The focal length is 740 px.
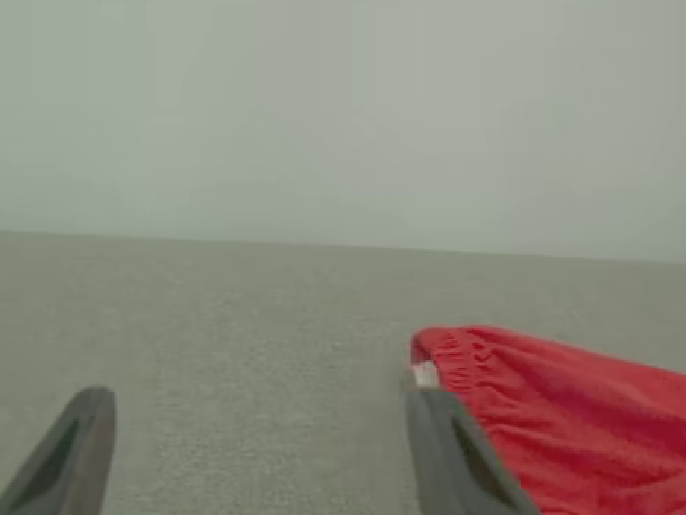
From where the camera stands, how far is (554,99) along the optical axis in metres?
0.630

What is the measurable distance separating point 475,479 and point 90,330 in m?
0.277

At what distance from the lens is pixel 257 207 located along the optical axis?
0.596 m

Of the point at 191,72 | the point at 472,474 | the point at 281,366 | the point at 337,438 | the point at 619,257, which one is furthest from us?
the point at 619,257

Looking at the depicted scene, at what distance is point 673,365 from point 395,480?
20.0 cm

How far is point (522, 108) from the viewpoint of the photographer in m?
0.626

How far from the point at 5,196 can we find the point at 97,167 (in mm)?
73

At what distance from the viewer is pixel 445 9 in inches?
22.68

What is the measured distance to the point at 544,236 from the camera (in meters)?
0.681

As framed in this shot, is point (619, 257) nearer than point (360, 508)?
No

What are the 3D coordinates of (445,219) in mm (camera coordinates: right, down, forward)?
(84, -30, 648)

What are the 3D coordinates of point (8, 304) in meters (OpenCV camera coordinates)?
(-0.162, 0.021, 0.338)

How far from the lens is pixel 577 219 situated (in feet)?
2.244

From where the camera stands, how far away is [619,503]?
269 millimetres

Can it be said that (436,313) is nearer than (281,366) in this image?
No

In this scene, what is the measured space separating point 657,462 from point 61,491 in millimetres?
259

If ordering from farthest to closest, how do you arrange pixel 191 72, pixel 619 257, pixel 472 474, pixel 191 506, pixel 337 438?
1. pixel 619 257
2. pixel 191 72
3. pixel 337 438
4. pixel 191 506
5. pixel 472 474

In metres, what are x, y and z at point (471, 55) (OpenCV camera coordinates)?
(0.093, -0.148, 0.595)

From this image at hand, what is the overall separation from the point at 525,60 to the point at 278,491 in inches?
17.74

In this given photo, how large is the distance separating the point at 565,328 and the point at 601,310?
42 millimetres

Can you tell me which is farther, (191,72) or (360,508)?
(191,72)

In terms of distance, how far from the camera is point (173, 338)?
0.334 meters

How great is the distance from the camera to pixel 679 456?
28.8 cm
